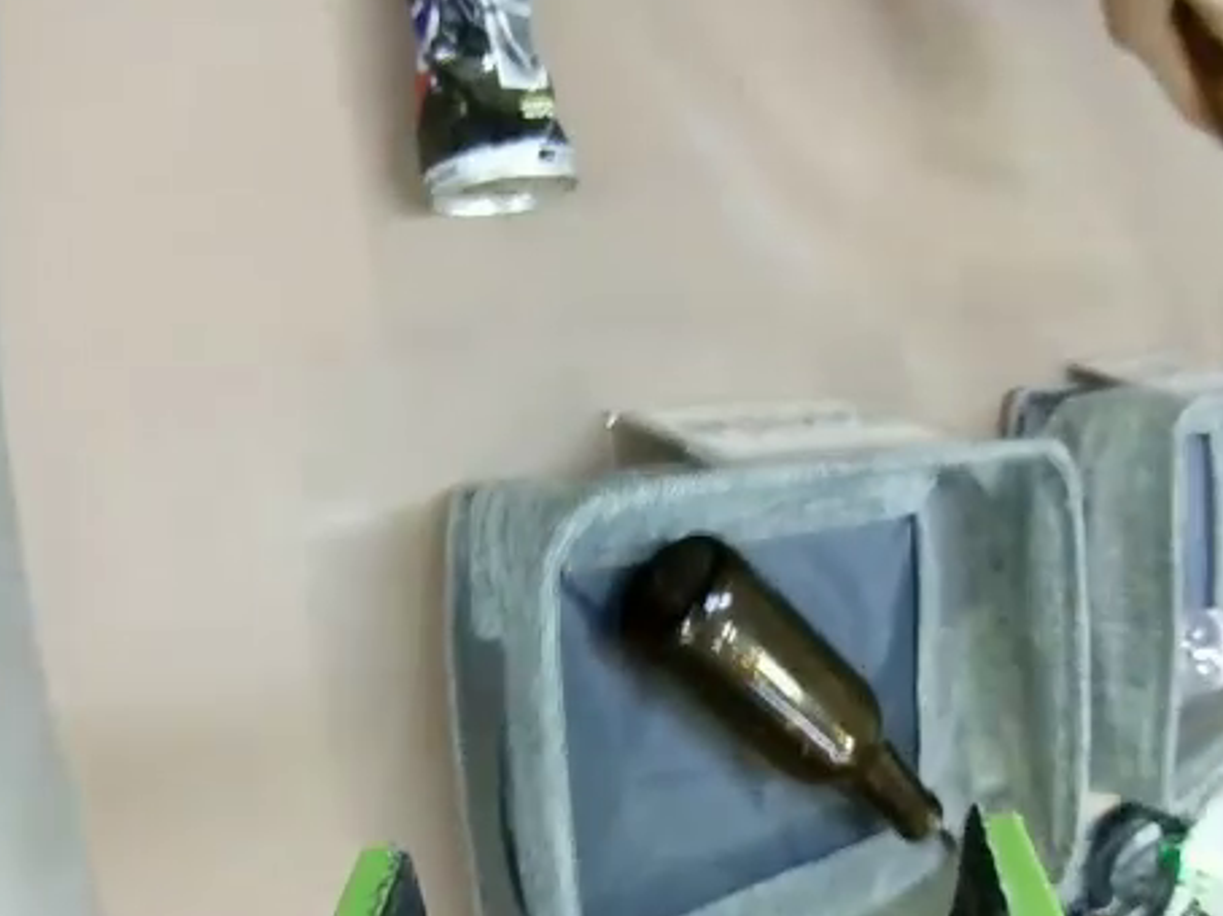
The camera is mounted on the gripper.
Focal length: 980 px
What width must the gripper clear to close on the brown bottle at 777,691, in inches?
Close to 1.9 in.

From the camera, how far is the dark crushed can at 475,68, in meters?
Maybe 0.305 m.

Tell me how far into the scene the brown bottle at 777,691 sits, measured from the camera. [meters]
0.367 m or so.

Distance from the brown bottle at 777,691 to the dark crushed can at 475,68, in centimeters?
The distance is about 25.5 cm.

